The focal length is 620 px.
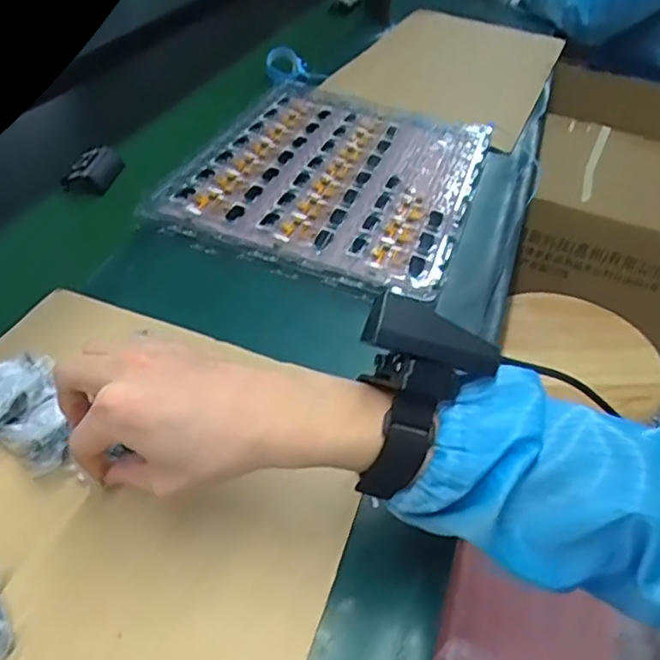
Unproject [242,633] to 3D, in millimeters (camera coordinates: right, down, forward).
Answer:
(-50, 173, 351)

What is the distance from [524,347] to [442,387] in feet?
2.44

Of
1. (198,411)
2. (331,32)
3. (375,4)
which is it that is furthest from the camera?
(331,32)

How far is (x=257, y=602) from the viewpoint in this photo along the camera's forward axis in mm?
362

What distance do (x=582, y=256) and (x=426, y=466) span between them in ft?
3.62

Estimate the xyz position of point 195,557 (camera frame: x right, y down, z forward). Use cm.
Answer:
(-8.2, 13.9, 37.7)

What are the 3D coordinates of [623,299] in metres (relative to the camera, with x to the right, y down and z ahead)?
(0.635, -0.066, 1.338)

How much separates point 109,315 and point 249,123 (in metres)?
0.35

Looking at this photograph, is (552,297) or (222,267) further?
(552,297)

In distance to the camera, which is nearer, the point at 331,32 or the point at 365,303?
the point at 365,303

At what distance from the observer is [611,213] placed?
48.78 inches

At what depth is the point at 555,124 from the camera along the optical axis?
119.8 cm

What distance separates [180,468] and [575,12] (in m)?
1.40

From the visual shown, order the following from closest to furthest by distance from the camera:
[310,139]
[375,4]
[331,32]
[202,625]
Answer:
[202,625]
[310,139]
[375,4]
[331,32]

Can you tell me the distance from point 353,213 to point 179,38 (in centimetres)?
117.9

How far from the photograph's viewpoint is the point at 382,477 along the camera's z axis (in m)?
0.34

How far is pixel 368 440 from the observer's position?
12.76 inches

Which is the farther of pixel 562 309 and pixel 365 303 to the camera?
pixel 562 309

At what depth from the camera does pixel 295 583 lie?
37.2cm

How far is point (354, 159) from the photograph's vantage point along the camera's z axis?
734 millimetres

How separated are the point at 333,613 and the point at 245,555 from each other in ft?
0.21

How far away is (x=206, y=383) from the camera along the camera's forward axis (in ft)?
1.09

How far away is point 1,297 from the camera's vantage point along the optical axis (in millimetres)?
572
